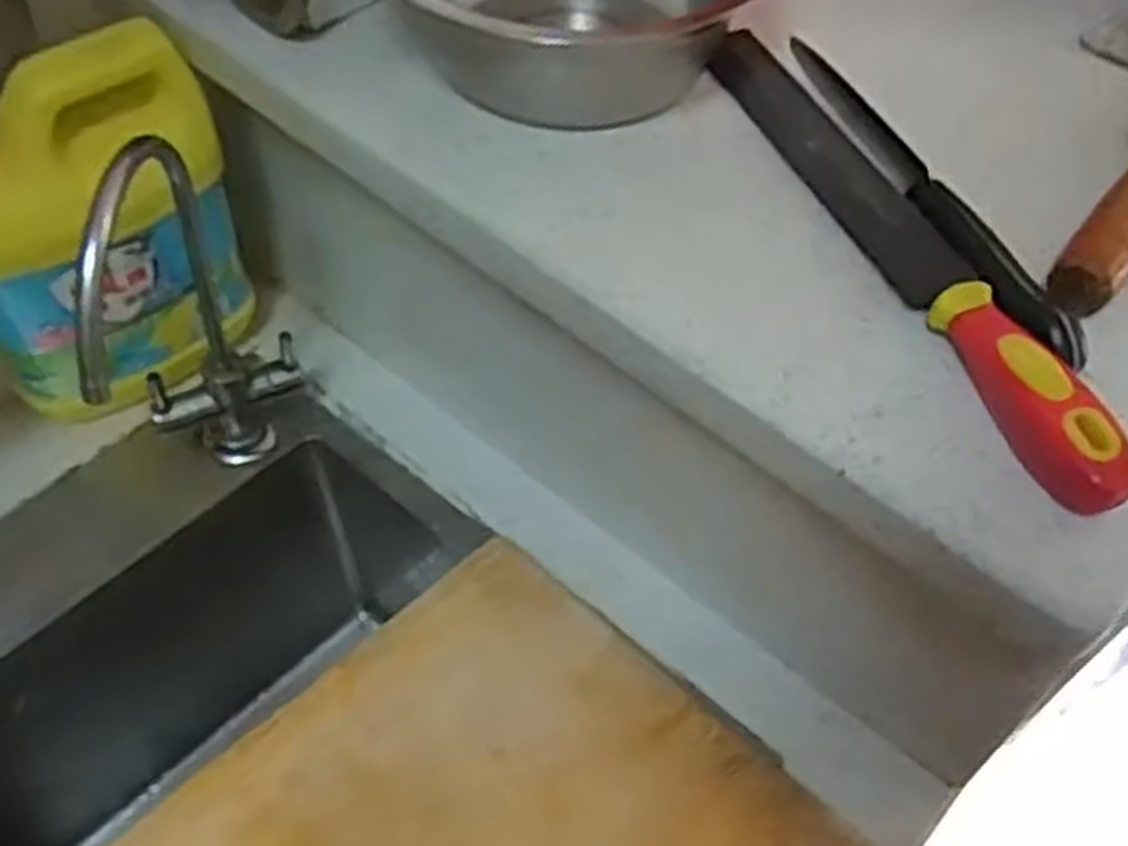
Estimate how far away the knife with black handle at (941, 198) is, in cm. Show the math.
Opposite edges: (790, 49), (1086, 365)
Real span ~ 18.1 cm
Apparent span = sqrt((1086 - 790)**2 + (365 - 49)**2) = 433 px
Focal length ~ 1060 px
Distance = focal length * real span / apparent span = 1060 * 18.1 / 433 = 44.3 cm
